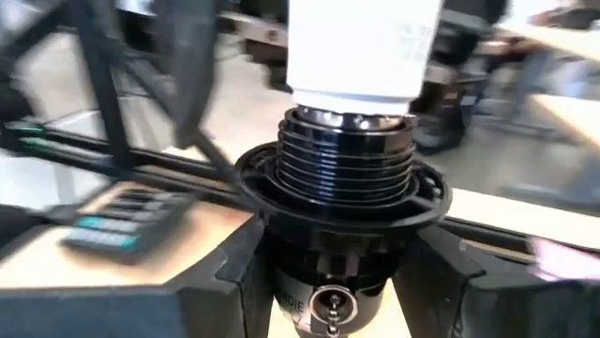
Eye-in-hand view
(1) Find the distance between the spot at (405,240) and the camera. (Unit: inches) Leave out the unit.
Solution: 2.9
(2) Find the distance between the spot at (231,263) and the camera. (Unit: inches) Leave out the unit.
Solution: 2.6
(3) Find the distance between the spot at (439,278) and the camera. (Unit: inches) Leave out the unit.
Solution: 2.6
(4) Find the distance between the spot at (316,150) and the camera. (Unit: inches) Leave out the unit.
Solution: 2.9
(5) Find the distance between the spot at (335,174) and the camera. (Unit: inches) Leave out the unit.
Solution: 2.9
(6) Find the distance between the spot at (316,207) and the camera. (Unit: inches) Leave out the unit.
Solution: 3.0
